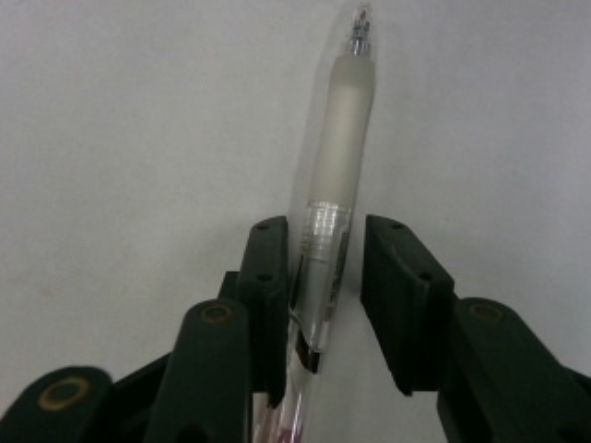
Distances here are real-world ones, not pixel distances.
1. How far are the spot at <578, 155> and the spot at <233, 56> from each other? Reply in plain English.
Approximately 10.3 cm.
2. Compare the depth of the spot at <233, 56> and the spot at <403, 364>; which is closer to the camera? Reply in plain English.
It looks like the spot at <403, 364> is nearer.
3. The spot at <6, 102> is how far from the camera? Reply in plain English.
The camera is 10.8 cm from the spot at <6, 102>.
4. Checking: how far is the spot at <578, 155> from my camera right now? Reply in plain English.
The depth is 11.5 cm.
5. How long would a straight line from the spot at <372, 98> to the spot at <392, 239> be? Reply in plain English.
Somewhere around 4.7 cm.
